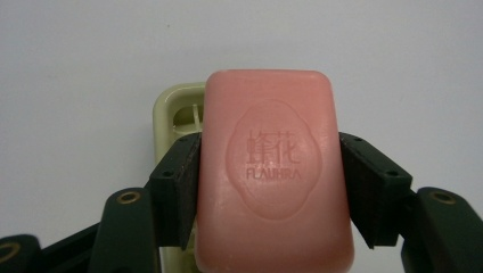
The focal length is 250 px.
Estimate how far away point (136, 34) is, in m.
0.205
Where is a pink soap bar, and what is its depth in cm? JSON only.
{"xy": [273, 221], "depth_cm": 7.5}
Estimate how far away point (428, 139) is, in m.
0.197
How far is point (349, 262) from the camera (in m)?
0.075
